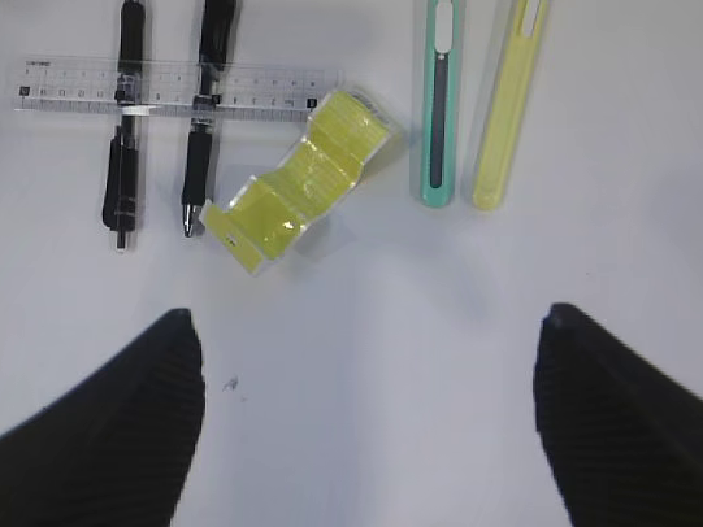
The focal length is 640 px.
Operator: From the gripper, is the ruler at (166,86) toward the left or right edge of the image?
Robot: Left
Operator: Which side should the gripper move toward to increase its distance from the yellow waste paper at (300,179)?
Robot: Right
Operator: Which vertical direction in the image is the yellow waste paper at (300,179) from the ruler at (166,86)? Answer up or down.
Robot: Down
